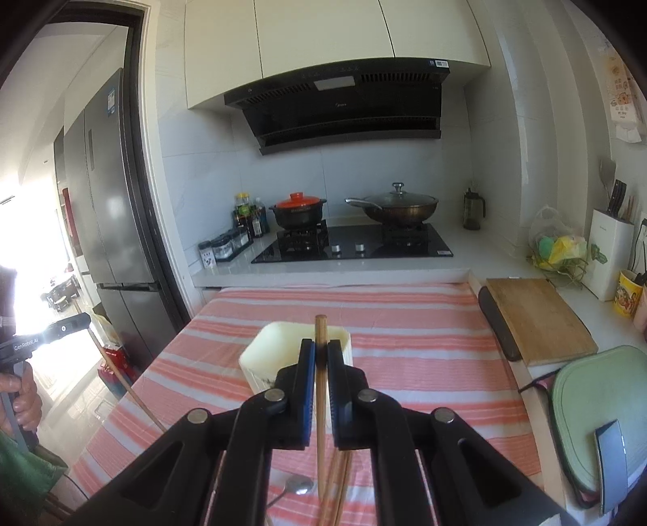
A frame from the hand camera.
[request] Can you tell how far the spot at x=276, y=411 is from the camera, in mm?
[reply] About 71 millimetres from the camera.
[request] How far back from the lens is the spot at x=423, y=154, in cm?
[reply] 103.8 centimetres, roughly.
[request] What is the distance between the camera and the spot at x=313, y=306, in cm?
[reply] 71.4 centimetres, roughly.
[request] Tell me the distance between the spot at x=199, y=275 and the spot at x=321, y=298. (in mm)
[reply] Just about 538 millimetres.
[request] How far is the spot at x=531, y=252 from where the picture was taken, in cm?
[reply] Its depth is about 65.2 centimetres.
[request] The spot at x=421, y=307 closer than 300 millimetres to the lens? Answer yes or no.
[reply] no
